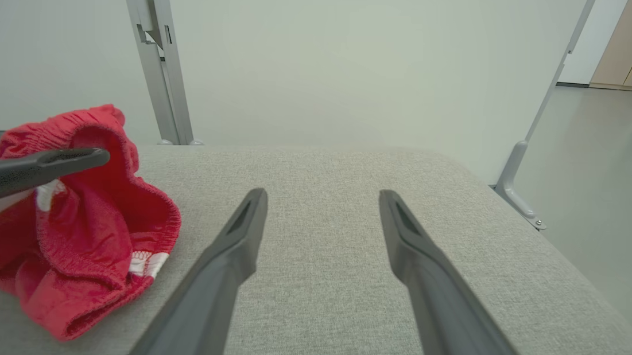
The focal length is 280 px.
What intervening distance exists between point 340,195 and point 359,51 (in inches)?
18.18

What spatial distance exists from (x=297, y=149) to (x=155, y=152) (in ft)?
0.649

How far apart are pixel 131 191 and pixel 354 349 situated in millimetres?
191

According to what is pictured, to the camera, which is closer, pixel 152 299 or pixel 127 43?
pixel 152 299

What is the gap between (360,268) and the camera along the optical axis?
23.7cm

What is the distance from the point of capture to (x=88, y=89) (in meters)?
0.619

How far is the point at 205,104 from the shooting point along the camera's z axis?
67.2 centimetres

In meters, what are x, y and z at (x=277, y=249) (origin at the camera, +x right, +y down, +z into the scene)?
(-0.033, 0.062, 0.246)

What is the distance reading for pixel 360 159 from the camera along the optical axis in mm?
410

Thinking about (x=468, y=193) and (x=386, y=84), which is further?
(x=386, y=84)

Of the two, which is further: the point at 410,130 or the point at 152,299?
the point at 410,130

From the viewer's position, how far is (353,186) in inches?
13.54

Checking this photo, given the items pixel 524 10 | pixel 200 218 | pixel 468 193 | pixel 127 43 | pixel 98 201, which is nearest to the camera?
pixel 98 201

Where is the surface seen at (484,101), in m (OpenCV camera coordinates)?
(0.455, -0.207, 0.762)

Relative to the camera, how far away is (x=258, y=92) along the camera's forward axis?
0.673m

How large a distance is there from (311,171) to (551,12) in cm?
75.4

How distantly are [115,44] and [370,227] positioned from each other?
2.153 feet

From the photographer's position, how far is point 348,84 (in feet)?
2.269

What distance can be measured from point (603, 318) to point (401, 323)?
171mm

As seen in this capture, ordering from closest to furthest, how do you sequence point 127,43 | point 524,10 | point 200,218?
point 200,218 < point 127,43 < point 524,10

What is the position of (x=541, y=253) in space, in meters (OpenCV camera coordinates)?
(0.222, 0.075, 0.277)

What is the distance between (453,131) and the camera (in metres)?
0.801

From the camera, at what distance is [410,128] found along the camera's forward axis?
779mm
